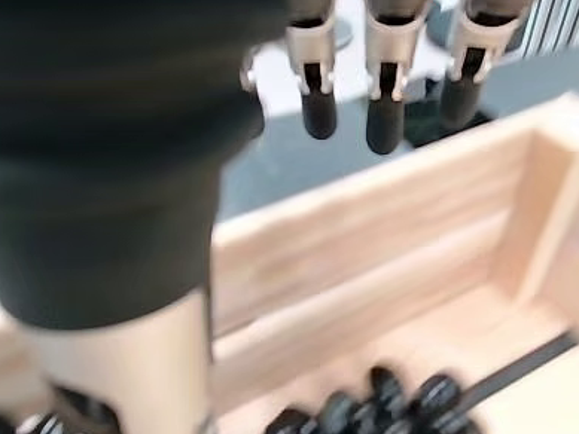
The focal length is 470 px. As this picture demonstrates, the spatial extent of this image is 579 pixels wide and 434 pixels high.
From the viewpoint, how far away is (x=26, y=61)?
0.05m

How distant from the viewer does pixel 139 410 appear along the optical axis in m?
0.10

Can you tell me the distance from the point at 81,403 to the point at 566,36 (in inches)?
40.90

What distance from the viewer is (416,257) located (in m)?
0.26

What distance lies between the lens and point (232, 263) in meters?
0.20

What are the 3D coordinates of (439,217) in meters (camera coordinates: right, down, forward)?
(0.080, 0.001, 0.246)

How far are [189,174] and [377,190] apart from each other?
15.6 cm

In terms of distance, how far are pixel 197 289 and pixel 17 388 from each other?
0.14 m

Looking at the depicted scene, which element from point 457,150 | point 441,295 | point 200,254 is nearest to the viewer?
point 200,254

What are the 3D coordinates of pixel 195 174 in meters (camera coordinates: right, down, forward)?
(-0.013, -0.006, 0.067)

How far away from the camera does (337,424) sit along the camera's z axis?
20.9 centimetres

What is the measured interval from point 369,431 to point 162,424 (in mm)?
123

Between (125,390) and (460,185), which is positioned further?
(460,185)

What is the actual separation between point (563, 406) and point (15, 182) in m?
0.30

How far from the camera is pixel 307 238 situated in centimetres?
21.1

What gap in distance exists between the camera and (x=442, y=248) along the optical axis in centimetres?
26.5

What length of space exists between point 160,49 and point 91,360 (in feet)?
0.21

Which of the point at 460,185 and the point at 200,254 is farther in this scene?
the point at 460,185

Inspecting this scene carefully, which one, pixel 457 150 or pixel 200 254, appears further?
pixel 457 150

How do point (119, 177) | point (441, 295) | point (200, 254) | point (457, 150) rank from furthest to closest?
point (441, 295), point (457, 150), point (200, 254), point (119, 177)

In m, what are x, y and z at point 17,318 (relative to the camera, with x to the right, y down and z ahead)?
(-0.046, 0.017, 0.082)

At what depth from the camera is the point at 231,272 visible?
20.4cm

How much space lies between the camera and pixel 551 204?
24.0 cm
